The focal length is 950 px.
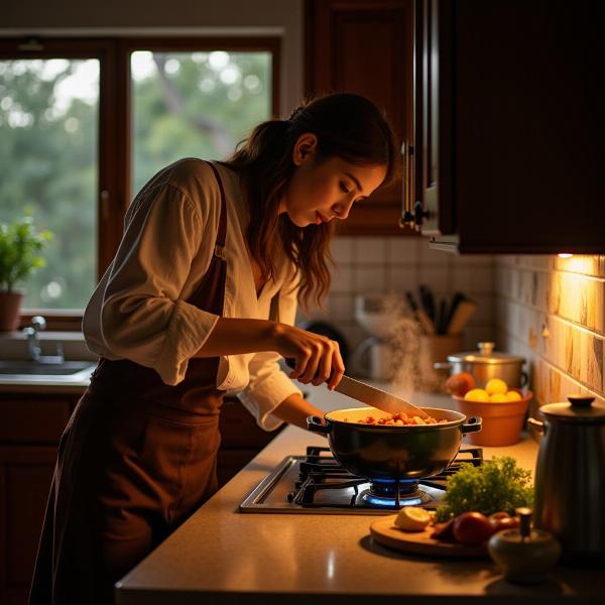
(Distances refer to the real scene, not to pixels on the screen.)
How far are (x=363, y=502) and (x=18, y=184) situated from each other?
2.86 m

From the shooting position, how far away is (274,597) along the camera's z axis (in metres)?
1.17

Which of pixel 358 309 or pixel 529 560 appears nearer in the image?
pixel 529 560

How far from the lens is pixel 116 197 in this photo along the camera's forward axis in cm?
386

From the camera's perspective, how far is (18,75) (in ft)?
13.0

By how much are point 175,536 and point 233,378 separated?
433 millimetres

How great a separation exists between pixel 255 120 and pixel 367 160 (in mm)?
2220

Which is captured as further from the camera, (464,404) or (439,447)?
(464,404)

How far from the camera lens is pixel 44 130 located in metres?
4.01

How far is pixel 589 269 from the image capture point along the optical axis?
1.75m

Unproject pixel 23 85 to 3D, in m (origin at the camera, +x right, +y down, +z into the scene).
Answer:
(-1.17, -0.91, 3.98)

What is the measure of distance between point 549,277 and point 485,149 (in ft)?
3.39

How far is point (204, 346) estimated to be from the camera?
61.7 inches

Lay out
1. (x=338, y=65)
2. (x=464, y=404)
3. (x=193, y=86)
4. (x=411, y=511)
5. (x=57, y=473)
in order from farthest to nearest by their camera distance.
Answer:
1. (x=193, y=86)
2. (x=338, y=65)
3. (x=464, y=404)
4. (x=57, y=473)
5. (x=411, y=511)

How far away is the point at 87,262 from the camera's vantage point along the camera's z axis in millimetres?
3959

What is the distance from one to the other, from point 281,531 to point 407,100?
2.20 meters

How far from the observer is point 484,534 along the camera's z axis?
4.30ft

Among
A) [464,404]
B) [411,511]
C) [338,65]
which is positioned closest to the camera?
[411,511]

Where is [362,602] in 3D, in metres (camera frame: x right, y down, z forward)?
(0.07, 0.37, 1.16)

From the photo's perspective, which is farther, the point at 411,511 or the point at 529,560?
the point at 411,511

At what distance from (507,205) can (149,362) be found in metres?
0.63

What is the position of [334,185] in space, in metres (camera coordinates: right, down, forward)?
(0.06, -0.22, 1.77)

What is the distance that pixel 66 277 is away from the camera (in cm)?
398
